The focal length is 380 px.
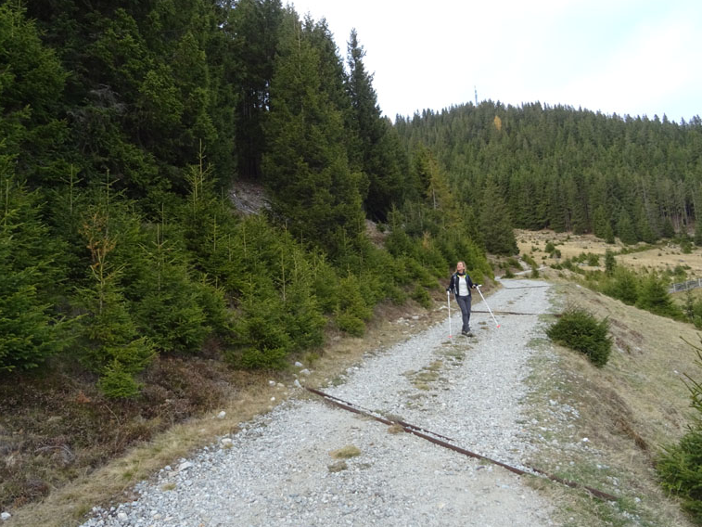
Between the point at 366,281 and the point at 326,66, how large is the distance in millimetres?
17416

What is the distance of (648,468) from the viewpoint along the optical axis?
5341 millimetres

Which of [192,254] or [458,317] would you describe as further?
[458,317]

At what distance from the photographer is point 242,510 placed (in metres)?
4.21

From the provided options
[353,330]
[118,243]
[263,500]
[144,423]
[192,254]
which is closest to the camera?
[263,500]

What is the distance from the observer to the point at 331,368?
10266 mm

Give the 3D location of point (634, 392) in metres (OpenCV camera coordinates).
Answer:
(7.42, 3.38, 9.87)

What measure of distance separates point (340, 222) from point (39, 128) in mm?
12071

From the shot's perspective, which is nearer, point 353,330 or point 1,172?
point 1,172

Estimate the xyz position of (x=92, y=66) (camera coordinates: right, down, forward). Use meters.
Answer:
(-7.97, -6.07, 11.82)

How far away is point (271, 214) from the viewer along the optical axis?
733 inches

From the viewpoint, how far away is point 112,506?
4.23 meters

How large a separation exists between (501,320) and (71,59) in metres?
18.3

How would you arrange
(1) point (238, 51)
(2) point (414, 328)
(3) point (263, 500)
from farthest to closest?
1. (1) point (238, 51)
2. (2) point (414, 328)
3. (3) point (263, 500)

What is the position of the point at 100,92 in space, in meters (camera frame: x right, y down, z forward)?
(-7.61, -5.20, 11.66)

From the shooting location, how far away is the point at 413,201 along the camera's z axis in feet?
121

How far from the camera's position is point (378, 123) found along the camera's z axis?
3514 cm

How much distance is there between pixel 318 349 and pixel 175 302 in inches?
186

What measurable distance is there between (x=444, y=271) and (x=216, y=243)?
62.6ft

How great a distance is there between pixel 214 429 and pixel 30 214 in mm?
4908

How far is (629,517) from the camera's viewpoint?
4003 millimetres

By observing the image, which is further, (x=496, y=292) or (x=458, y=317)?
(x=496, y=292)

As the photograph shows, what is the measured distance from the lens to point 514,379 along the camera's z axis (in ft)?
29.3
